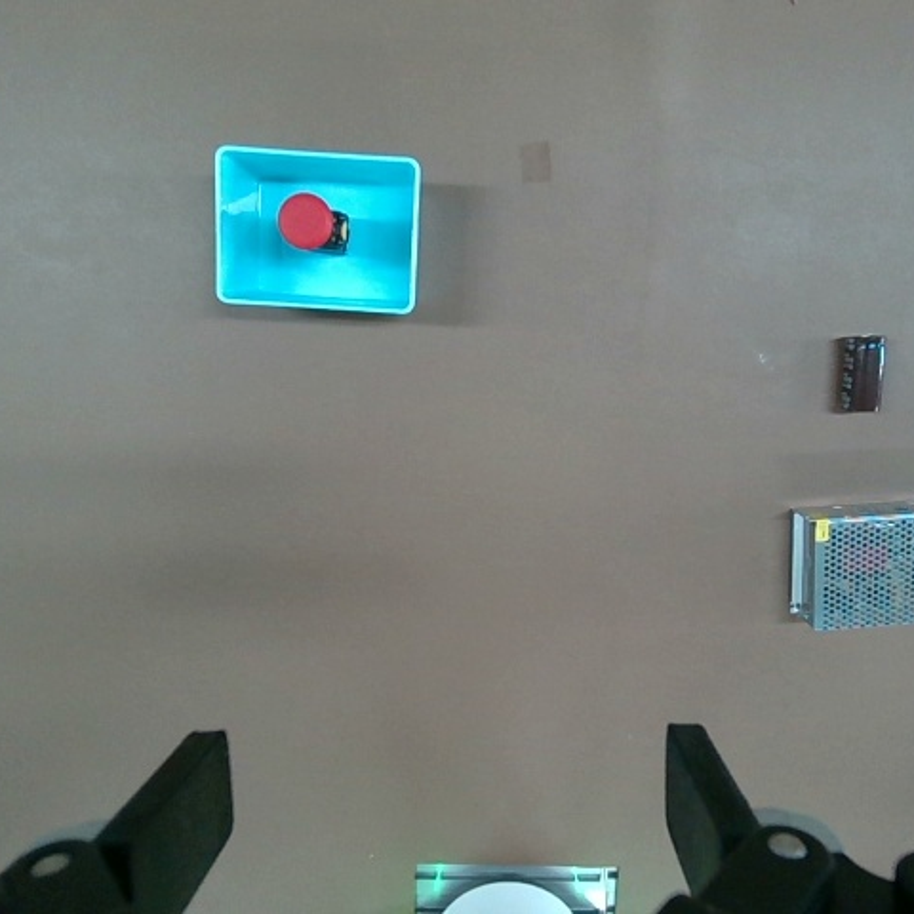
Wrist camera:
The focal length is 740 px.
* **the red button measured width:** 3.8 cm.
* **camera range to the red button:** 52.1 cm.
